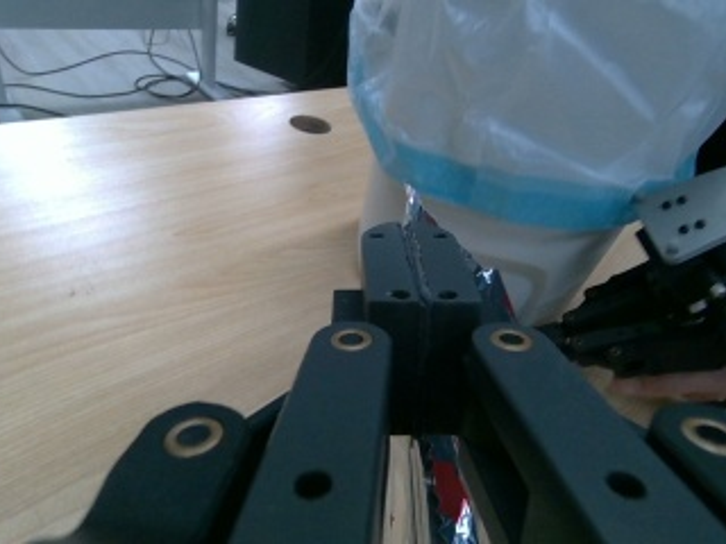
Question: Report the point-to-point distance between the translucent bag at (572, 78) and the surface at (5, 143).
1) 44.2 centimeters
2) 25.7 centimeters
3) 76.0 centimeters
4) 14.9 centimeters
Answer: 1

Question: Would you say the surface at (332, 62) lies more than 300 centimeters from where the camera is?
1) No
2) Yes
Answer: 1

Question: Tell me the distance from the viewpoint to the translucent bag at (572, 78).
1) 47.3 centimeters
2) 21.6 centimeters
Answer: 2

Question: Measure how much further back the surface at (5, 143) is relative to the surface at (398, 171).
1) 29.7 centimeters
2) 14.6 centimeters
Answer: 2

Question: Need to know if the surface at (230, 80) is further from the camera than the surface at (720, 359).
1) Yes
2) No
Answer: 1

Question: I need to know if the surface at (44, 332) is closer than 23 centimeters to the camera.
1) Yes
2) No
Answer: 2

